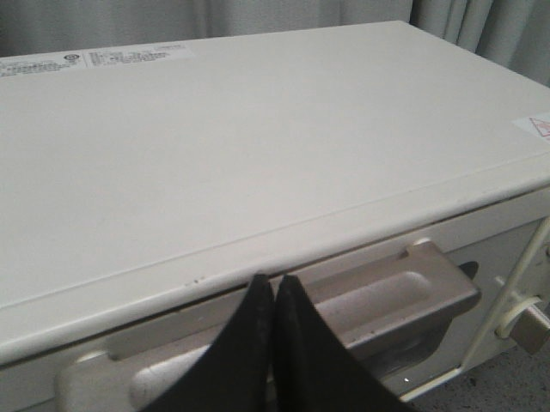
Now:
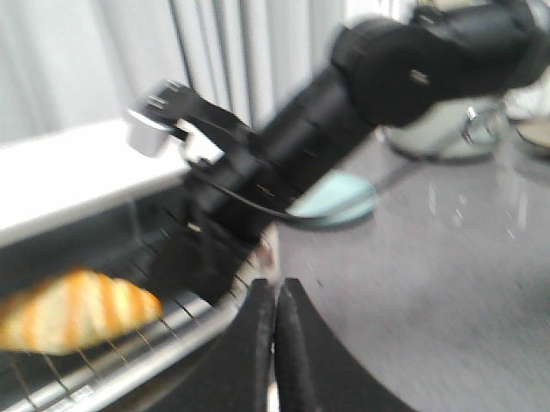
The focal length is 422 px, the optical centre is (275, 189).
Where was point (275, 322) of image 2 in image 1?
on the gripper
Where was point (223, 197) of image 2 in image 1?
moved
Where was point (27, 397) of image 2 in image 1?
out of view
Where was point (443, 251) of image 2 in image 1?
out of view
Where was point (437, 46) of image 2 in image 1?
moved
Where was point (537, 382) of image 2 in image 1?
out of view
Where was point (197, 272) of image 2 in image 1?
moved
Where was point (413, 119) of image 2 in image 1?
moved
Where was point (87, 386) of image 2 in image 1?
out of view
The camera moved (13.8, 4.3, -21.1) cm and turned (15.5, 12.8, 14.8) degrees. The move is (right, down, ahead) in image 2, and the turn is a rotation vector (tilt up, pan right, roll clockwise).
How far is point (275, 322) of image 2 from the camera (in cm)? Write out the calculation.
Match in image 1: it moves with the camera, so can't triangulate
Estimated depth ~ 9.2 cm
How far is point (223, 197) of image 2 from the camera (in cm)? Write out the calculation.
Match in image 1: it moved, so can't triangulate
Estimated depth ~ 25.9 cm
